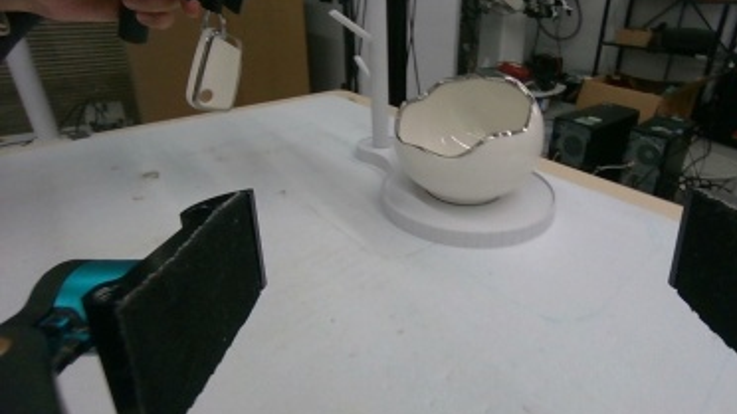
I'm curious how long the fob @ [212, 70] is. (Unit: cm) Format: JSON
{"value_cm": 6.7}
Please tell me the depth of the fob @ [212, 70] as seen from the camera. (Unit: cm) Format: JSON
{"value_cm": 34.4}
